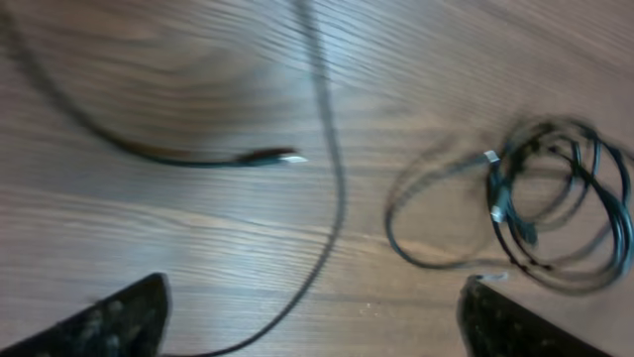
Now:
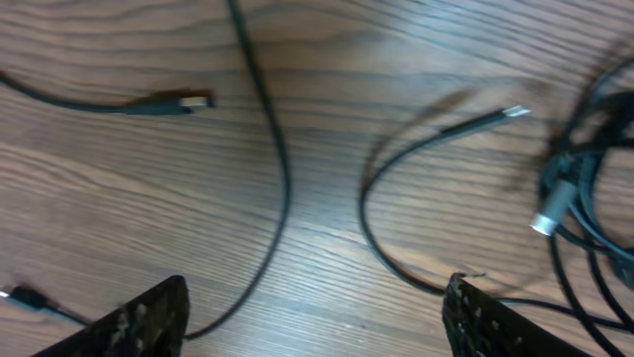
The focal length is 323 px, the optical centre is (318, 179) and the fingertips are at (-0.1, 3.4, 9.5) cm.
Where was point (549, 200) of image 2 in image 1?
[498, 199]
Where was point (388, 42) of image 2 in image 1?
[408, 110]
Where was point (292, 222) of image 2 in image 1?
[341, 233]
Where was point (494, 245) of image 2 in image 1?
[461, 231]
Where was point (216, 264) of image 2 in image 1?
[277, 276]
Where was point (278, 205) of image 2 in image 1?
[332, 223]
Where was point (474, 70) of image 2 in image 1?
[453, 126]
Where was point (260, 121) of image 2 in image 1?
[327, 164]
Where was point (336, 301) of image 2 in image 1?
[362, 288]
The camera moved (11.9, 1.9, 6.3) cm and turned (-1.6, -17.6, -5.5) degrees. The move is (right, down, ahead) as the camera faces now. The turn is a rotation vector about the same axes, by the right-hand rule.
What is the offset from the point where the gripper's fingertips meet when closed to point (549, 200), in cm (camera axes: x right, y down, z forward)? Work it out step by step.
Same point in image 1: (498, 199)
Lens distortion: small
With the camera's turn undone = (498, 199) rotated by (1.6, 17.6, 5.5) degrees = (657, 222)
Parallax in x = 657 - 549 = 108 px
Pixels from centre = 657 - 318 = 339 px
Depth = (focal length · move right - pixels from centre · move ahead) / parallax = (323 · 11.9 - 339 · 6.3) / 108 = (3843.7 - 2135.7) / 108 = 1708 / 108 = 15.8 cm
Right of the camera ≈ 11.5 cm
Down from the camera ≈ 1.0 cm
Offset = (right, down, depth) - fingertips = (11.5, 1.0, 15.8) - (-0.1, 3.4, 9.5) = (11.6, -2.4, 6.3) cm
Between the fingers? no
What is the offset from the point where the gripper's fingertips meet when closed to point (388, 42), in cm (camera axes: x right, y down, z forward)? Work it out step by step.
Same point in image 1: (408, 110)
Lens distortion: small
With the camera's turn undone = (408, 110) rotated by (1.6, 17.6, 5.5) degrees = (538, 105)
Parallax in x = 538 - 388 = 150 px
Pixels from centre = 538 - 318 = 220 px
Depth = (focal length · move right - pixels from centre · move ahead) / parallax = (323 · 11.9 - 220 · 6.3) / 150 = (3843.7 - 1386) / 150 = 2457.7 / 150 = 16.4 cm
Right of the camera = (x - centre x) · depth / focal length = (388 - 318) · 16.4 / 323 = 3.6 cm
Down from the camera = (y - centre y) · depth / focal length = (42 - 179) · 16.4 / 323 = -7.0 cm
Offset = (right, down, depth) - fingertips = (3.6, -7.0, 16.4) - (-0.1, 3.4, 9.5) = (3.7, -10.4, 6.9) cm
Between the fingers? no
